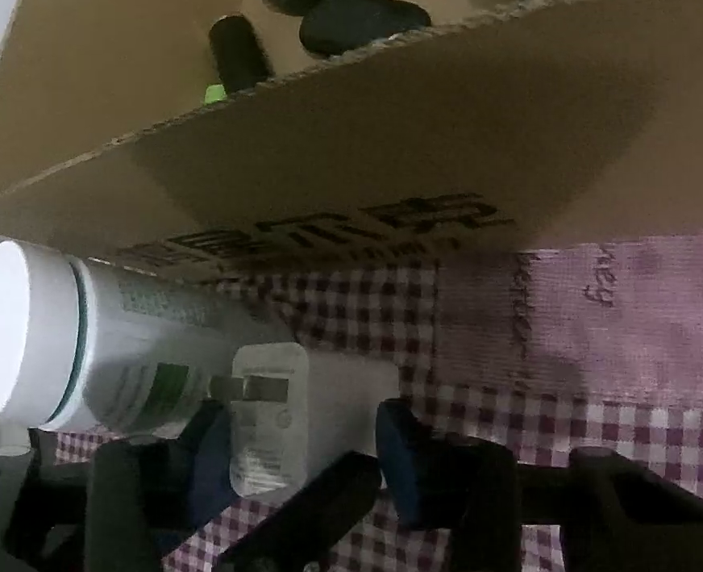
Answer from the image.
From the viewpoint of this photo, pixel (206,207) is 6 in away.
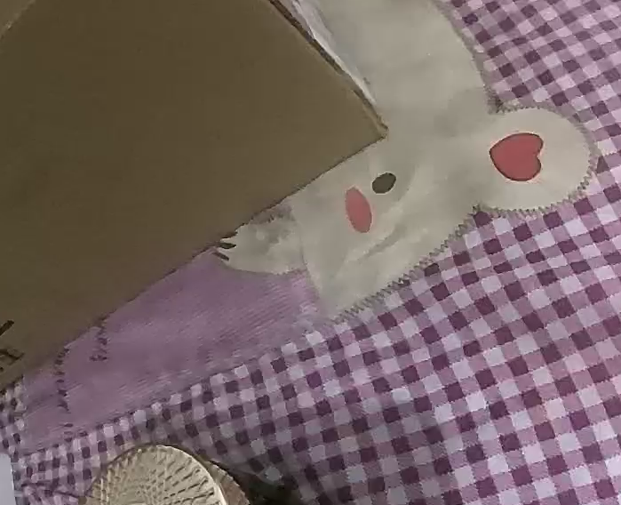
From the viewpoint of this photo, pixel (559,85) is 7 in away.
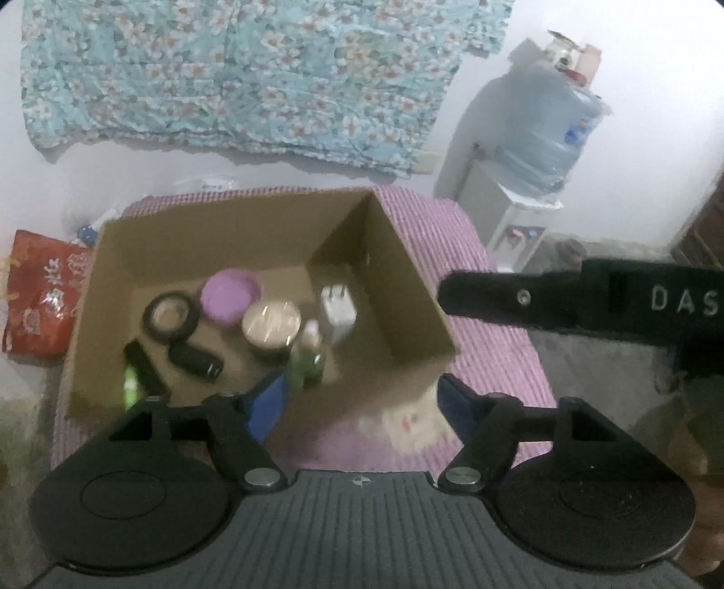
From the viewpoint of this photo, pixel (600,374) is 38 in away.
